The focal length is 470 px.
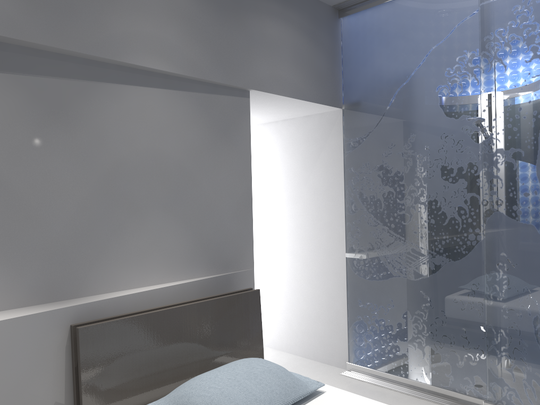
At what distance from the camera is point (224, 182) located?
109 inches

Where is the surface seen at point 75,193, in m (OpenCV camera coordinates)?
(-0.88, -0.04, 2.14)

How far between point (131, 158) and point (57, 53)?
567mm

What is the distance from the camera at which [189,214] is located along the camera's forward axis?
102 inches

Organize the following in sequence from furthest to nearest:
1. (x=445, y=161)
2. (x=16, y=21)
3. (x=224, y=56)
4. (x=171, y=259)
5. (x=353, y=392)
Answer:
(x=353, y=392)
(x=445, y=161)
(x=224, y=56)
(x=171, y=259)
(x=16, y=21)

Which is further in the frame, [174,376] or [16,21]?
[174,376]

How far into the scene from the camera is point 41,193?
6.67 feet

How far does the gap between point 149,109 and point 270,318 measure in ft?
7.91

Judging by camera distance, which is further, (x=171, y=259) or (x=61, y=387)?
(x=171, y=259)

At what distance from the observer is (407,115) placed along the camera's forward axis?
3187 mm

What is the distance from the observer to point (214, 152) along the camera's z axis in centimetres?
271

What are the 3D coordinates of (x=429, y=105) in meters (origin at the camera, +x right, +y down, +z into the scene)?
(1.04, -0.63, 3.08)

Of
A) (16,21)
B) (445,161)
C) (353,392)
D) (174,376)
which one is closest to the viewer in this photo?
(16,21)

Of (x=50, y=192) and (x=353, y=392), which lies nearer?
(x=50, y=192)

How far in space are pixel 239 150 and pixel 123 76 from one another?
2.68 ft

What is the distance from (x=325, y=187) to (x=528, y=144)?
149cm

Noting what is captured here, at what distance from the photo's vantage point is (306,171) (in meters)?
3.85

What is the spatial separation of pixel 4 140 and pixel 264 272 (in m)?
2.67

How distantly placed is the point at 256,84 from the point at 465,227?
1569mm

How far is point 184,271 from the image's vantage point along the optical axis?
2553 millimetres

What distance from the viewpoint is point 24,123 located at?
199 centimetres

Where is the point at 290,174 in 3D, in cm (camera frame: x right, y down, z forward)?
(18, -24, 398)

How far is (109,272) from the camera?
2.25 metres
